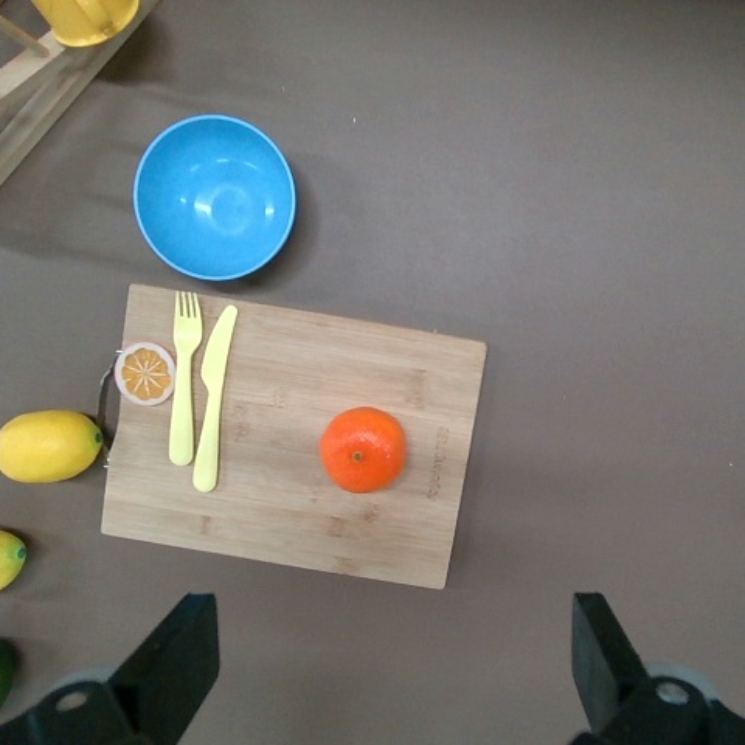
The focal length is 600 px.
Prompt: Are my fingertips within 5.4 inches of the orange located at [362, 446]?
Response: No.

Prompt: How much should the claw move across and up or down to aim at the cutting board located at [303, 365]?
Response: Aligning the claw with the cutting board located at [303, 365] in the gripper's frame takes 4.4 inches left and 1.6 inches up.

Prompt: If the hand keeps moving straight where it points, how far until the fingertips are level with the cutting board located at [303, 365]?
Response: In the gripper's forward direction, the gap from the tips to the cutting board located at [303, 365] measures 15.4 inches.

